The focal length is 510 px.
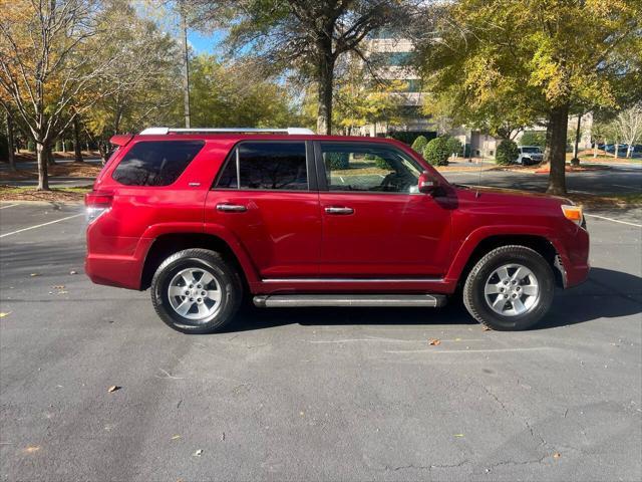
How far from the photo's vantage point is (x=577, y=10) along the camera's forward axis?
38.9ft

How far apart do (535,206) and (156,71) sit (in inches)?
649

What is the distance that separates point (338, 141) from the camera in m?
4.82

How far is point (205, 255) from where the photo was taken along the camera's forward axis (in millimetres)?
4648

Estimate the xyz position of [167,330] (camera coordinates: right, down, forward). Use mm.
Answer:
(-1497, 873, 4914)

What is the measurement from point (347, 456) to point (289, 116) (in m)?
41.8

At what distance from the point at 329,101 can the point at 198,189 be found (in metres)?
14.1

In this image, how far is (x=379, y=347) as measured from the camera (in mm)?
4484

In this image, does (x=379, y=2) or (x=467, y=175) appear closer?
(x=379, y=2)

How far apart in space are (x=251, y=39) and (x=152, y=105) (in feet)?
47.4

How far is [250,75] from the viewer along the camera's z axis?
55.8 feet

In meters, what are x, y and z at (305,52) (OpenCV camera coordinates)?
(-0.53, -6.44, 17.30)

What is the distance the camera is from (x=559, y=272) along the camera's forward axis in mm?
5188

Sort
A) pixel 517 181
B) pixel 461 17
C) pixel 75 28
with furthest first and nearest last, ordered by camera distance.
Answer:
pixel 517 181, pixel 75 28, pixel 461 17

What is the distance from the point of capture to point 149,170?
4.72 m

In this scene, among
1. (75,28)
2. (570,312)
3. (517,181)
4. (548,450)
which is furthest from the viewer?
(517,181)

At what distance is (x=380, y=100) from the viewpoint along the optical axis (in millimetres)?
36844

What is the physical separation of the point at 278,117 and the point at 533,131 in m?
34.7

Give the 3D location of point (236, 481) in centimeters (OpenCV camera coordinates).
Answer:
(-45, 127, 267)

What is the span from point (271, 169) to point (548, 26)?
11384 millimetres

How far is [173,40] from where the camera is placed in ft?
80.8

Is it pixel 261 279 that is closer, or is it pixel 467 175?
pixel 261 279

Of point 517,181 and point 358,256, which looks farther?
point 517,181
